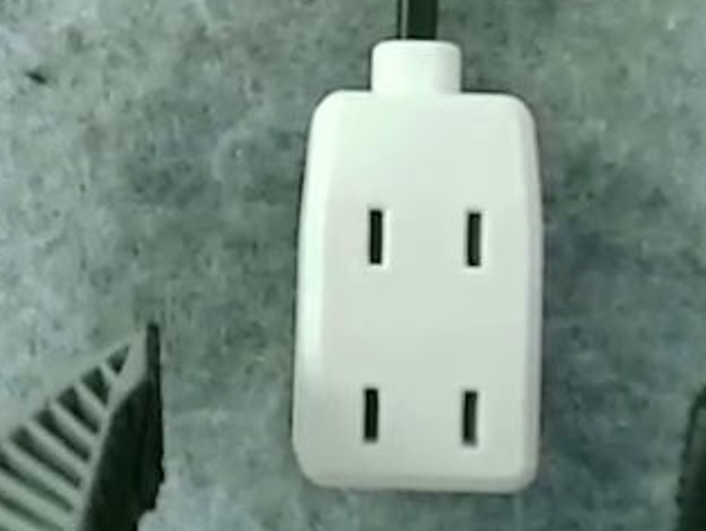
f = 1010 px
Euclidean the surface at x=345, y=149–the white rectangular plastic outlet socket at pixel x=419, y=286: 19 mm.
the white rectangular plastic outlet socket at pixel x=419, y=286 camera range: 118 mm.
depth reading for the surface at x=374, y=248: 119 mm.
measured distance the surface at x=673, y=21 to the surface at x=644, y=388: 52 mm.
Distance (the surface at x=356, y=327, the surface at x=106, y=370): 29 mm.
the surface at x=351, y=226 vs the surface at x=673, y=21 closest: The surface at x=351, y=226.
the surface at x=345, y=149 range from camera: 122 mm.
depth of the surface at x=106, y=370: 109 mm.
